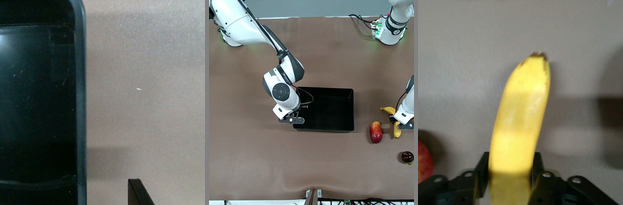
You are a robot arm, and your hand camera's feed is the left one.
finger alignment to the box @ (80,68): Right by 16 mm, up by 76 mm
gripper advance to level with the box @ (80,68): 29 mm
